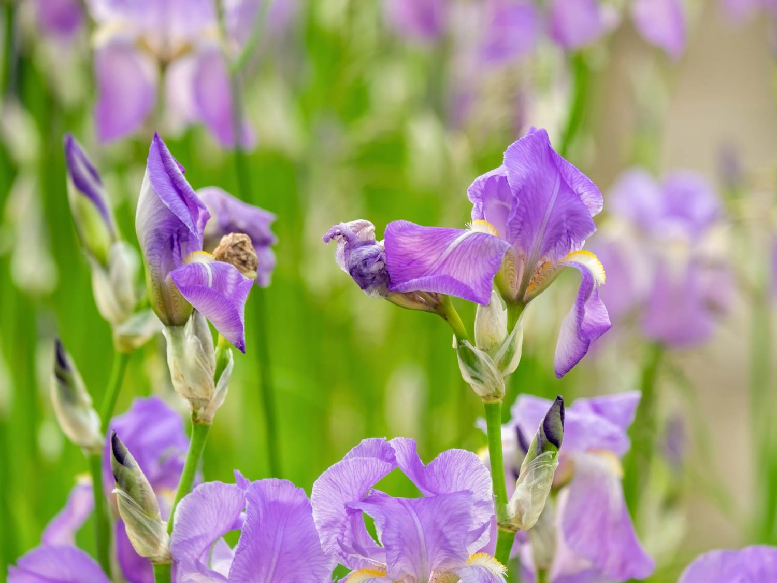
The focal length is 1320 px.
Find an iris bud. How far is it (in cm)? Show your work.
Position in the image: (138, 506)
Edges: (112, 431), (160, 562)
Span in the image = sqrt((160 - 112)**2 + (562 - 431)**2) = 140 px
Actual span ~ 4.9 cm
Depth = focal length * actual span / span in the image = 1320 * 4.9 / 140 = 46.2 cm
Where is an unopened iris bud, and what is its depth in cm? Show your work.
Position in the image: (88, 202)
Edges: (69, 134), (105, 263)
Span in the image = sqrt((105 - 69)**2 + (263 - 134)**2) = 134 px
Actual span ~ 6.0 cm
Depth = focal length * actual span / span in the image = 1320 * 6.0 / 134 = 59.1 cm
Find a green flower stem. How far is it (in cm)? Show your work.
Position in the image: (98, 461)
Edges: (105, 572), (116, 352)
Span in the image = sqrt((116 - 105)**2 + (572 - 352)**2) = 220 px
Actual span ~ 9.0 cm
Depth = focal length * actual span / span in the image = 1320 * 9.0 / 220 = 54.0 cm
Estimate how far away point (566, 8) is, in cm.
77.8
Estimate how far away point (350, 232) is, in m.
0.473
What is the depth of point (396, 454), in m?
0.465
